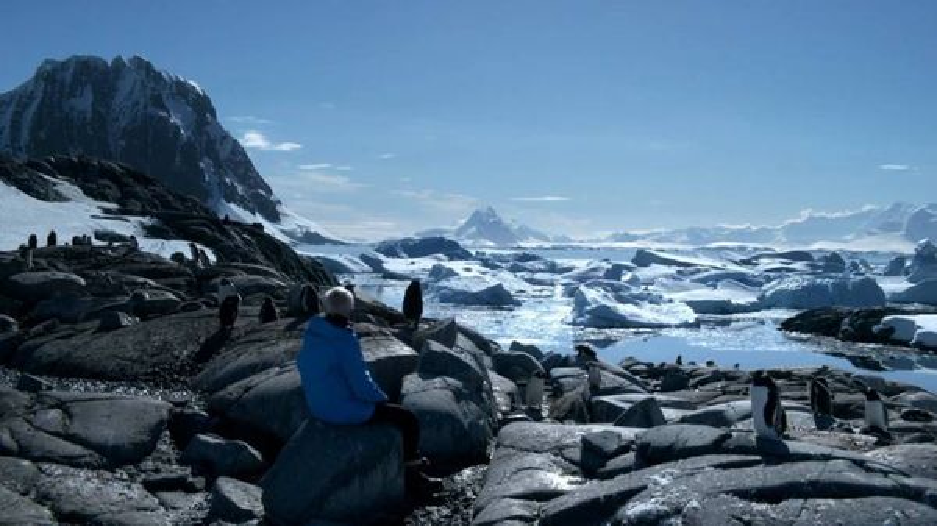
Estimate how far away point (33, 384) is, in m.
7.59
